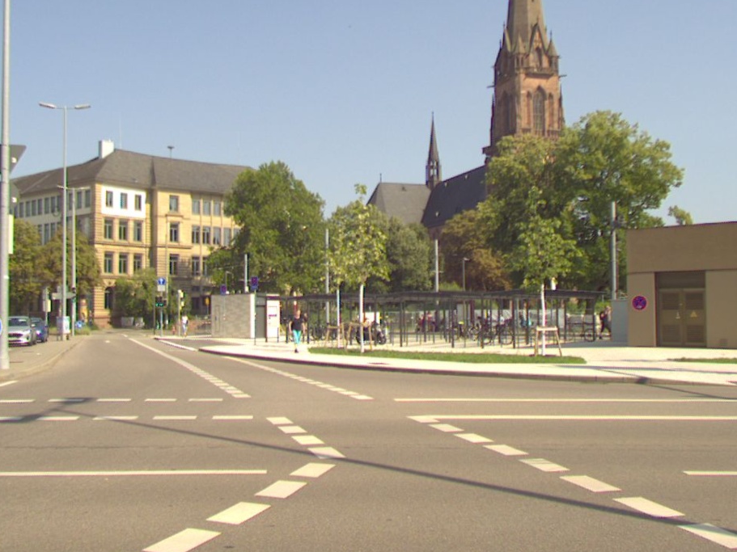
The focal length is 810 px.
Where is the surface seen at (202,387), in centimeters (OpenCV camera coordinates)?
(-296, 194, 1418)

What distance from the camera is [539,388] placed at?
1447cm

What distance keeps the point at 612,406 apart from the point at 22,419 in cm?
790

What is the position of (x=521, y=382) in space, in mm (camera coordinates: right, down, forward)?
(3070, 2110, 16721)

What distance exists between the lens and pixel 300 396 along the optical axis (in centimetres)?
1256

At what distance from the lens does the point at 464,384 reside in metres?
15.7

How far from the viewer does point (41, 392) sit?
499 inches

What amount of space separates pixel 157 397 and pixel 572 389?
7.19m

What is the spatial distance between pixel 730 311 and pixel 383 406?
75.9ft

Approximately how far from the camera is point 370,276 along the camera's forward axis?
28.9 metres

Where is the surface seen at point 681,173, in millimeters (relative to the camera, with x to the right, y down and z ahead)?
(29263, -9427, 78788)

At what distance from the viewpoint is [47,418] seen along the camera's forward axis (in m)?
9.68

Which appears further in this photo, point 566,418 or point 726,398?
point 726,398

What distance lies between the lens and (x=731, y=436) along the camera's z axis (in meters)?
9.10

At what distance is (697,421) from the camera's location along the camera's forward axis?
33.7ft

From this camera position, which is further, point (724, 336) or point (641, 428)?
point (724, 336)

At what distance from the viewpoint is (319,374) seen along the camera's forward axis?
60.4 feet

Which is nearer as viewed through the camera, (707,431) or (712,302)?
(707,431)

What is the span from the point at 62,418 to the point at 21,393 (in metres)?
3.23

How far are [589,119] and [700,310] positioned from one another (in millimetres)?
52297

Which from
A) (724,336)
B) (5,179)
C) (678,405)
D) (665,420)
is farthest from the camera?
(724,336)

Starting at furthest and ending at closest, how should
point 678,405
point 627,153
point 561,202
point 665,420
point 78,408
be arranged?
point 561,202, point 627,153, point 678,405, point 78,408, point 665,420

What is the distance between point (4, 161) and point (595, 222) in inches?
2611
